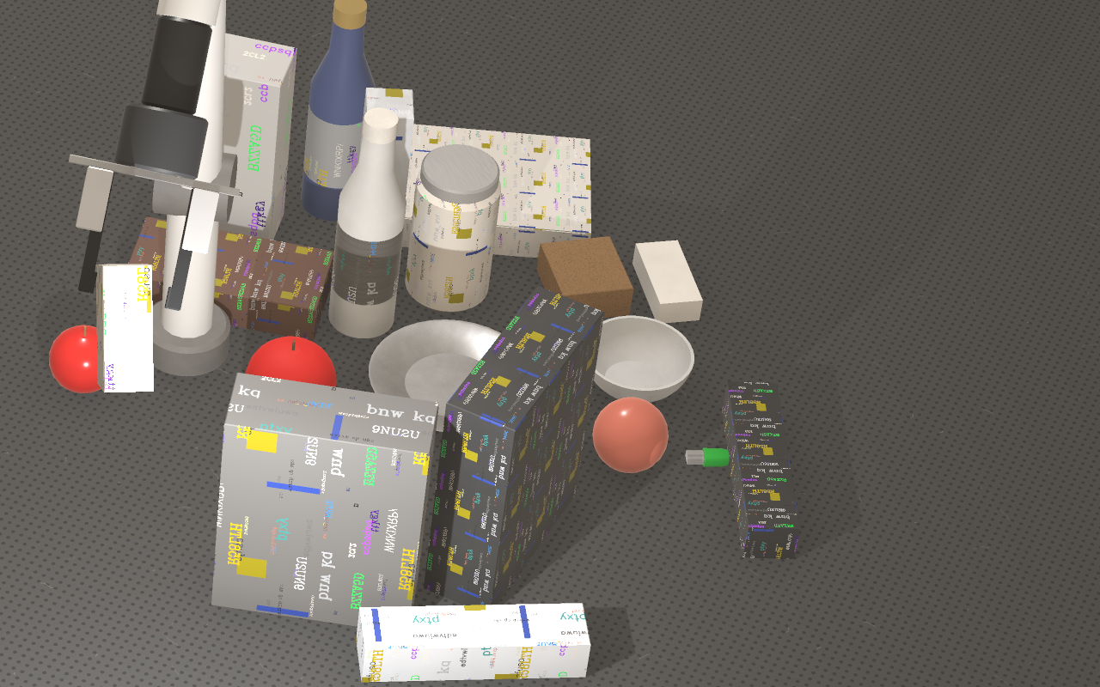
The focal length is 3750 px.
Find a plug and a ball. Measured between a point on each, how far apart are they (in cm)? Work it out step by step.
Plug: pixel (708, 457), depth ~ 331.8 cm
Ball: pixel (630, 434), depth ~ 326.5 cm
Difference across the image ~ 7.3 cm
Depth difference = 331.8 - 326.5 = 5.3 cm
Straight-line distance = sqrt(difference across the image**2 + depth difference**2) = sqrt(7.3**2 + 5.3**2) = 9.0 cm
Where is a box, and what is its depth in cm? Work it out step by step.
Pixel: (320, 499)
Opposite edges: (220, 488), (424, 517)
Size in pixels = sqrt((424 - 220)**2 + (517 - 488)**2) = 206 px
True size ~ 16.8 cm
Depth = focal length * true size / size in pixels = 3750 * 16.8 / 206 = 305.8 cm
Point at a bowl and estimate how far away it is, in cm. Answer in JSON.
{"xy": [642, 358], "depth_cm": 341.8}
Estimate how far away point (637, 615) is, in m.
3.18
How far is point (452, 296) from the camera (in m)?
3.43
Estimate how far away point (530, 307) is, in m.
3.13
